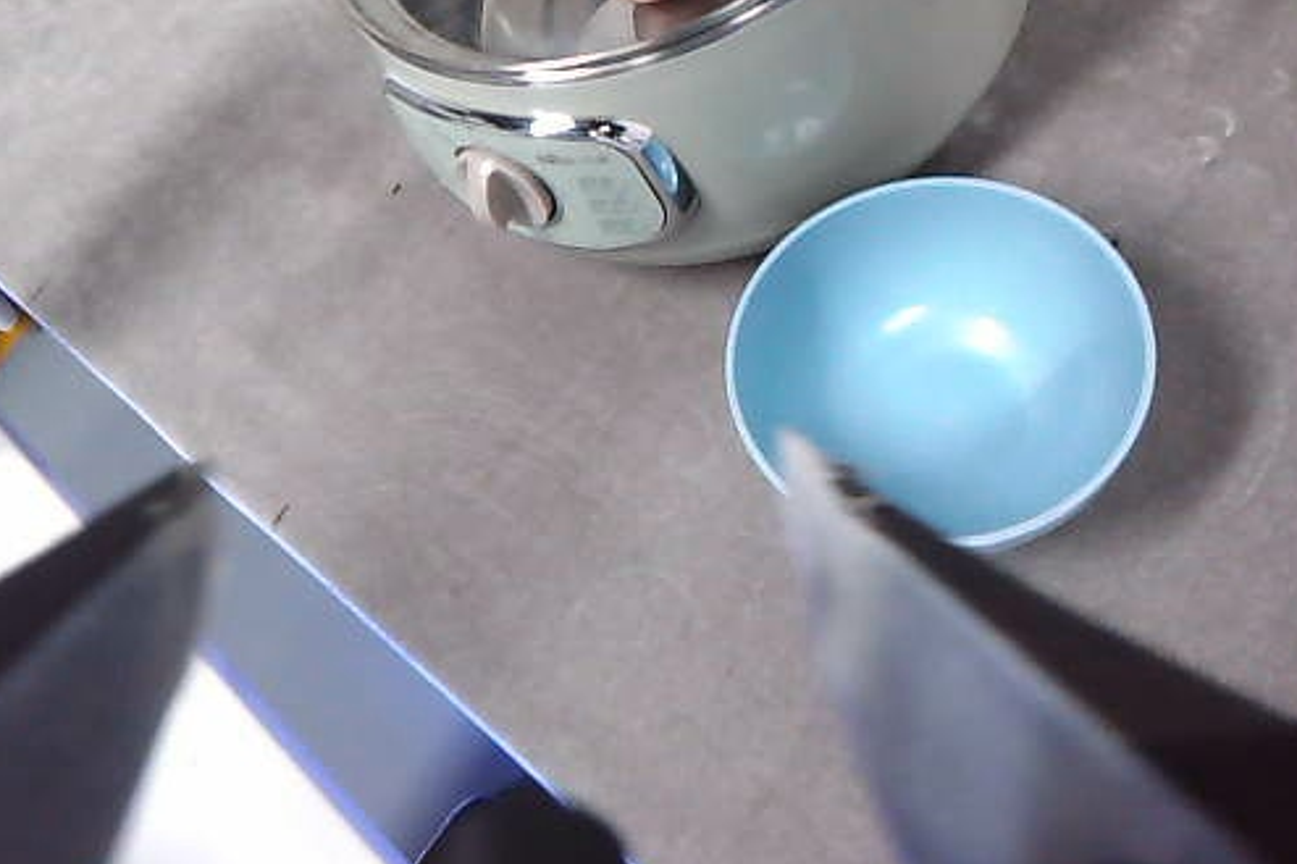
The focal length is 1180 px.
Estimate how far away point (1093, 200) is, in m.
0.409
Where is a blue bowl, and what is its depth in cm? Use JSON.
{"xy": [949, 329], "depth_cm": 39.4}
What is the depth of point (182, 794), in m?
0.453
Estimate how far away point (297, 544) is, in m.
0.474
